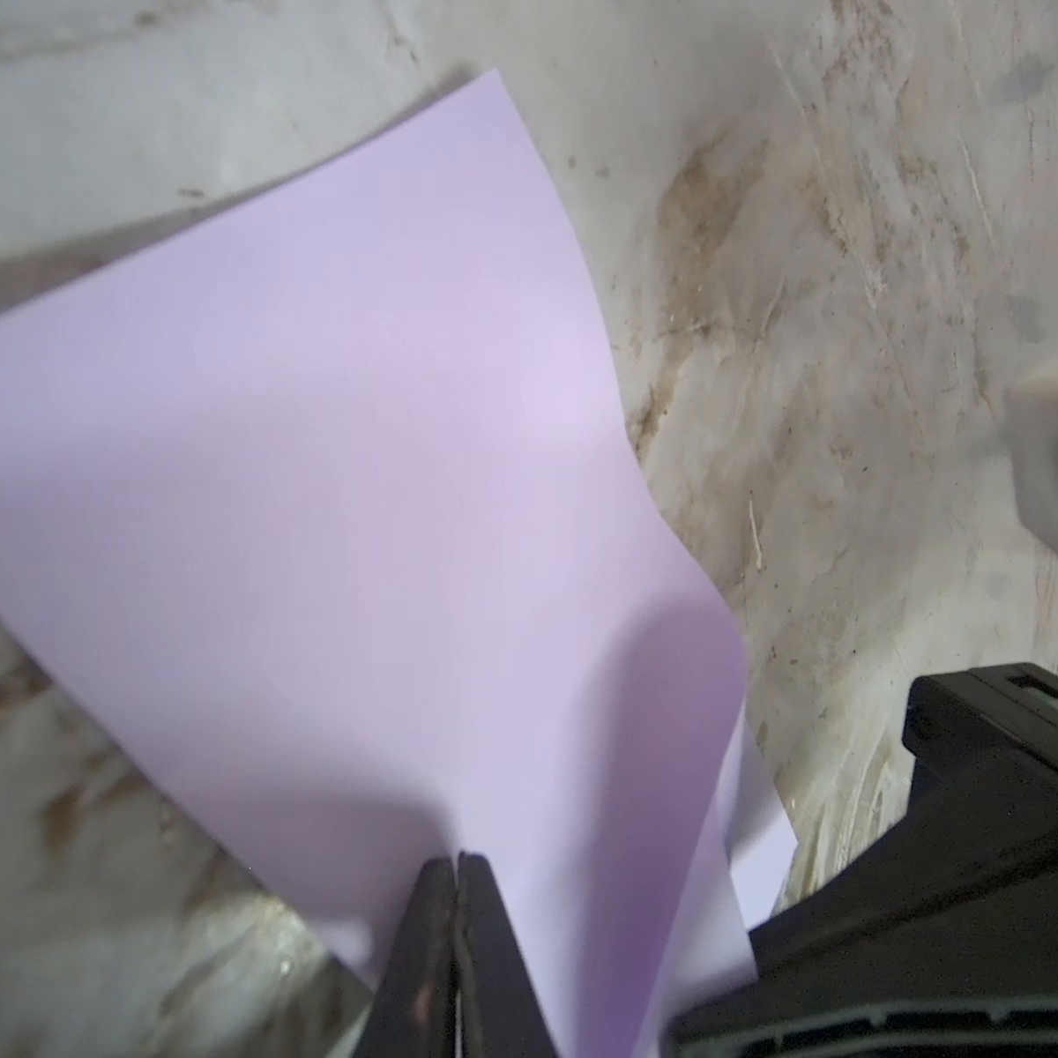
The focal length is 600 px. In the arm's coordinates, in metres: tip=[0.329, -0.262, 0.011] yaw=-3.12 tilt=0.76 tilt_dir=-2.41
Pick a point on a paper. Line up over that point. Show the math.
Paper: at (272, 475)
Going straight down, the gripper lands at: (435, 892)
Offset right in the picture ≈ -0.028 m
Offset up in the picture ≈ 0.061 m
Picture right, in the arm's axes = (cos(yaw), sin(yaw)) = (cos(-3.12), sin(-3.12)) = (-1.000, -0.022)
Picture up, in the arm's axes = (-sin(yaw), cos(yaw)) = (0.022, -1.000)
Move = offset right * picture right + offset up * picture up = -0.028 * (-1.000, -0.022) + 0.061 * (0.022, -1.000) = (0.029, -0.060) m
Goal = tip + move = (0.329, -0.262) + (0.029, -0.060) = (0.358, -0.322) m
Distance to move = sqrt(0.029^2 + (-0.060)^2) = 0.067 m
Lined up before the move (within 0.02 m)? 0.067 >= 0.02, so no
